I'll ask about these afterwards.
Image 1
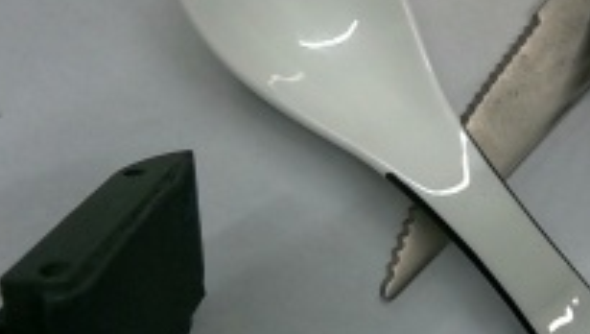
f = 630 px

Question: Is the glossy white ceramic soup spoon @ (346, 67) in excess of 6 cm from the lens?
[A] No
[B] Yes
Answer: B

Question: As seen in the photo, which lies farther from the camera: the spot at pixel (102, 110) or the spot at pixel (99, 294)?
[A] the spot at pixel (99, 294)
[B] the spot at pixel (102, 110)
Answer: B

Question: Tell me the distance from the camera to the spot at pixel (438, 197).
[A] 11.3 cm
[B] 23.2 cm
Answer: A

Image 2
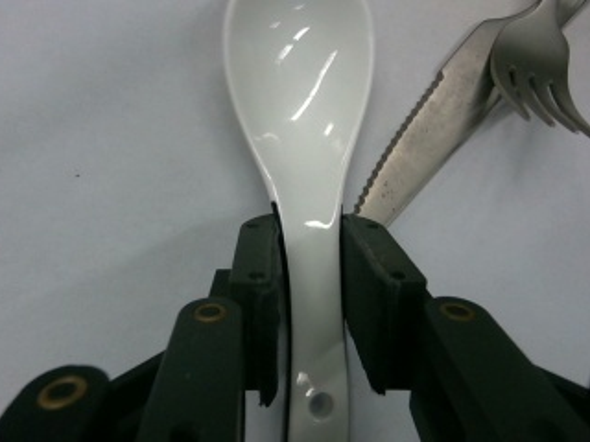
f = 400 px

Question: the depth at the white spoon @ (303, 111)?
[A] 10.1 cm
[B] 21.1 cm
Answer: A

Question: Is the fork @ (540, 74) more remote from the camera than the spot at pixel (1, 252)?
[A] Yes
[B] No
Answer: A

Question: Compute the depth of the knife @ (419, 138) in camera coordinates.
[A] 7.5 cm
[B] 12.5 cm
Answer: B

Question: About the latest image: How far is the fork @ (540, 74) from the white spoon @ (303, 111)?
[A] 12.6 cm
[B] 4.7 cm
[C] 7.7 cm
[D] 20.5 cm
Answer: C

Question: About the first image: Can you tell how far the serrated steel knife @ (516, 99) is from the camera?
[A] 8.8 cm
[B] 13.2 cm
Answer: B

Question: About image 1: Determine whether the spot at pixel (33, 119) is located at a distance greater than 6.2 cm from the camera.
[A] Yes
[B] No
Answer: A

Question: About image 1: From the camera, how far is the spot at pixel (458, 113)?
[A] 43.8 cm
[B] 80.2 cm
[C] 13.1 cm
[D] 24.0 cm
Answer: C

